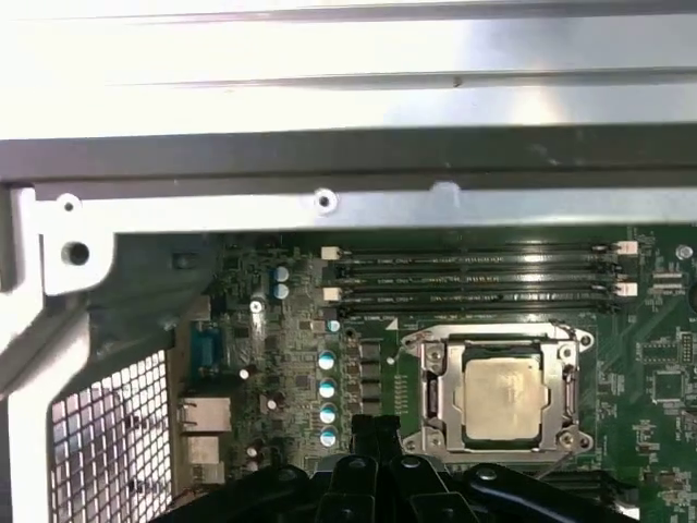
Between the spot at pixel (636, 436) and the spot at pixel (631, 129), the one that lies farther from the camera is the spot at pixel (636, 436).
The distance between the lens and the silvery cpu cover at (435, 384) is 227 mm.
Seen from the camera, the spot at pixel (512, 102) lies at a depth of 249 mm.
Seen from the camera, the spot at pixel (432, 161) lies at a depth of 80 mm.
